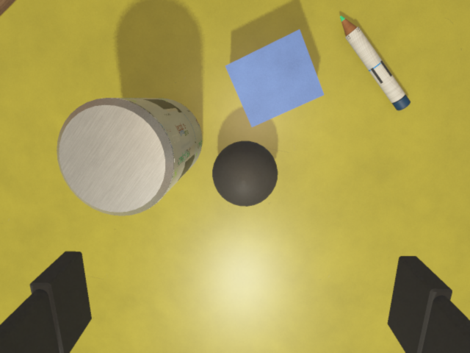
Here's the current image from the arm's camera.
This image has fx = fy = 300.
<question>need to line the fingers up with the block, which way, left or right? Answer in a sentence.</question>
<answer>The block is positioned to the gripper's right.</answer>
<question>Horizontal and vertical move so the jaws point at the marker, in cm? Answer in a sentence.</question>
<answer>The end effector points straight at the marker after shifting 11.1 cm to the right and 8.0 cm up.</answer>
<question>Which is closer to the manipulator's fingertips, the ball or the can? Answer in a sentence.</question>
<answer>Comparing distances from the fingertips to the ball and to the can, the shorter one belongs to the can.</answer>
